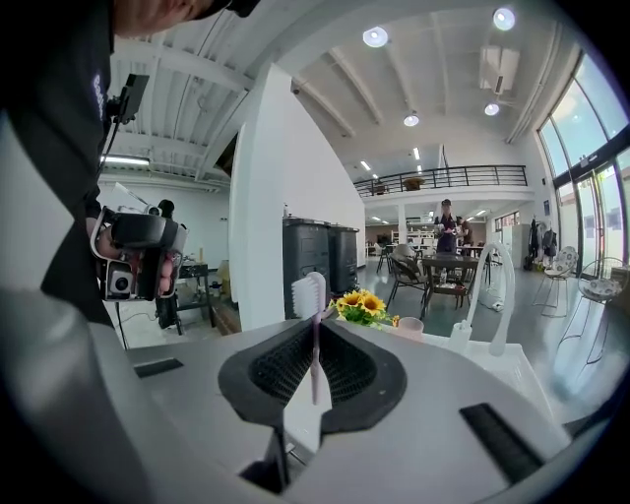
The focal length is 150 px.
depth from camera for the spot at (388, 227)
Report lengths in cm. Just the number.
647.0
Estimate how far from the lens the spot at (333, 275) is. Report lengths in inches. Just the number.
78.8
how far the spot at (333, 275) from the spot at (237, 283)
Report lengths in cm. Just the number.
133.8
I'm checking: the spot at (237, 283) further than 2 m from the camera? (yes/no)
No.
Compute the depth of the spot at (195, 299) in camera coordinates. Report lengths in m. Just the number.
1.662
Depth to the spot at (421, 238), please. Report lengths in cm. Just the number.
482.8
